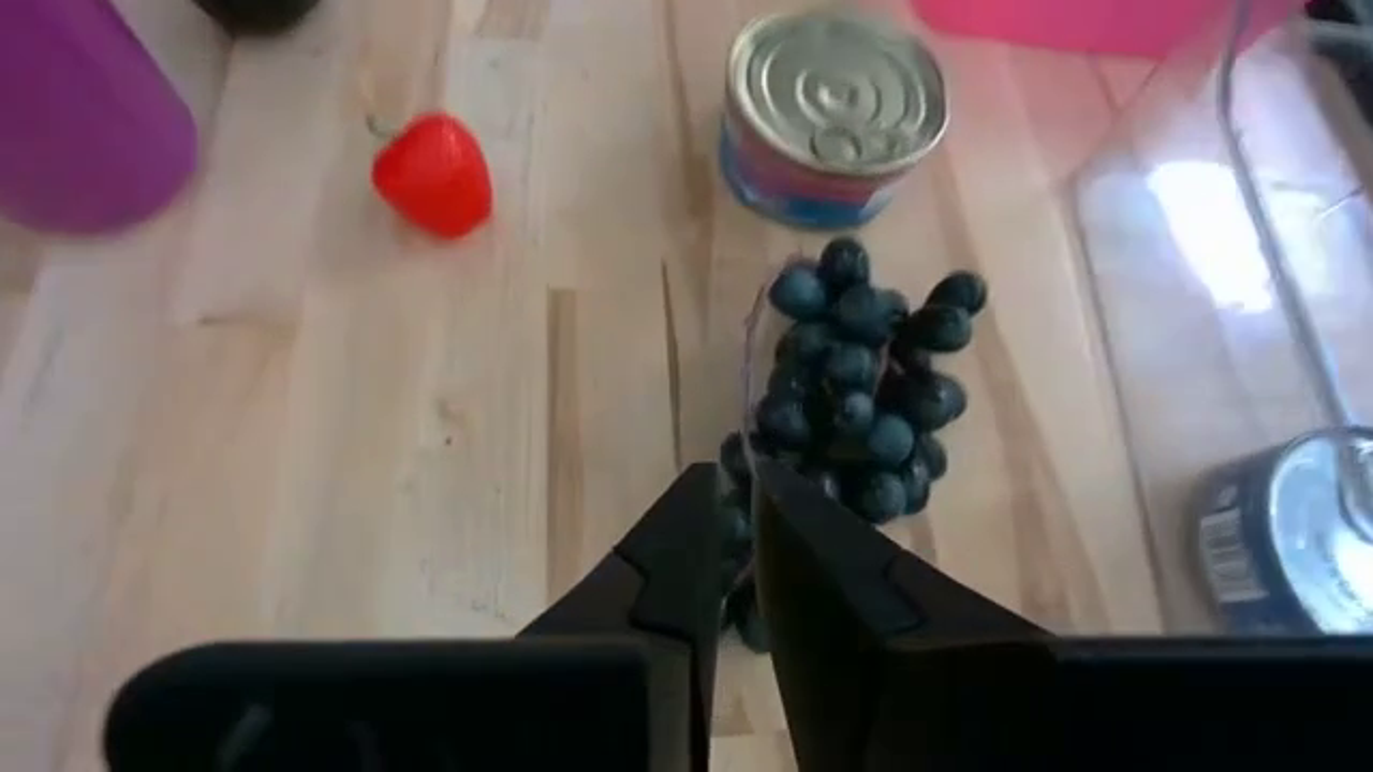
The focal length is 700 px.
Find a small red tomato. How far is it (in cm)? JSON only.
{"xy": [432, 179], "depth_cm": 24.9}
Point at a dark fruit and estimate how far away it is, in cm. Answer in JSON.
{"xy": [799, 297], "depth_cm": 23.5}
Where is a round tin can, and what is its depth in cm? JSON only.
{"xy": [1283, 554], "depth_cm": 21.4}
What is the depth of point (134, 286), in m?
0.245
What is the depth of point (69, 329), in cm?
23.7
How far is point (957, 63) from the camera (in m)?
0.334
